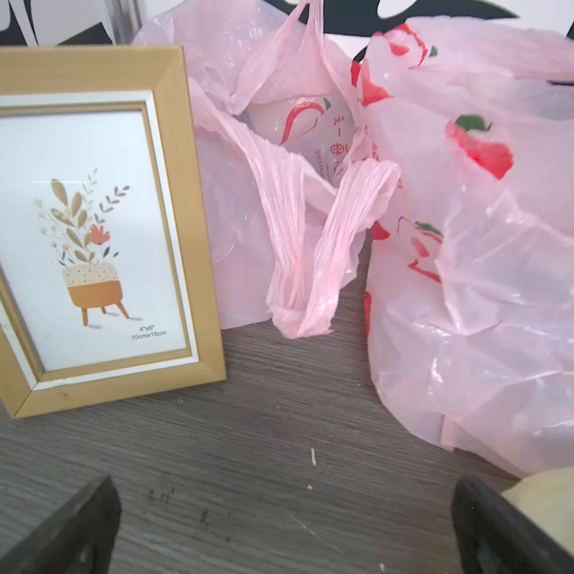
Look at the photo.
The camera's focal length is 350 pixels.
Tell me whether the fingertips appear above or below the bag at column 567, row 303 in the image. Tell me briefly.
The fingertips appear below the bag at column 567, row 303 in the image.

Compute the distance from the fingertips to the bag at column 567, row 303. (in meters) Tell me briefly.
I'd put it at 0.18 m.

